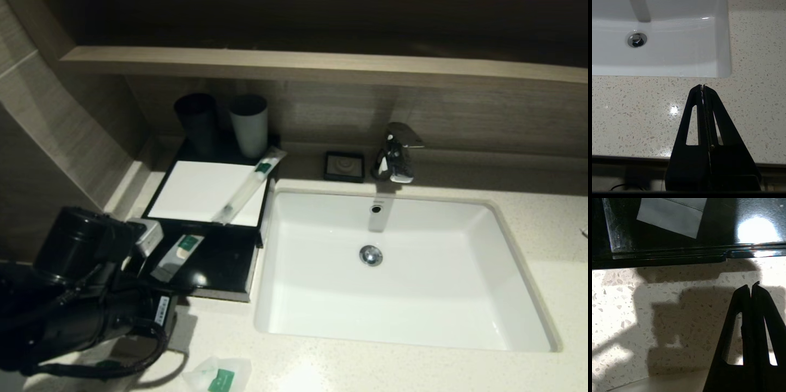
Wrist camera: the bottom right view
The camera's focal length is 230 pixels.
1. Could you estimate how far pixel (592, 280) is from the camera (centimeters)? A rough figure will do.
19 cm
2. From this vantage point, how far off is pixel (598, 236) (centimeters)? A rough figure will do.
17 cm
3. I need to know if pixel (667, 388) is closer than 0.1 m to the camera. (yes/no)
no
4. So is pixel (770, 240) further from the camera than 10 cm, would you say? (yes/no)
yes
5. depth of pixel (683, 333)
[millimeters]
188 mm
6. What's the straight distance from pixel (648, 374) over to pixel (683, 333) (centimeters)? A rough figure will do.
5 cm
